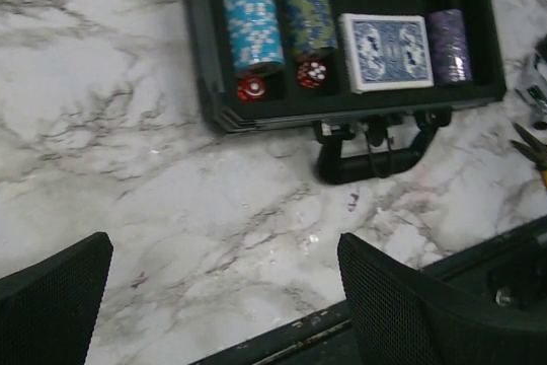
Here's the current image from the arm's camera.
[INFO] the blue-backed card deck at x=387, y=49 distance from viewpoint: 14 inches
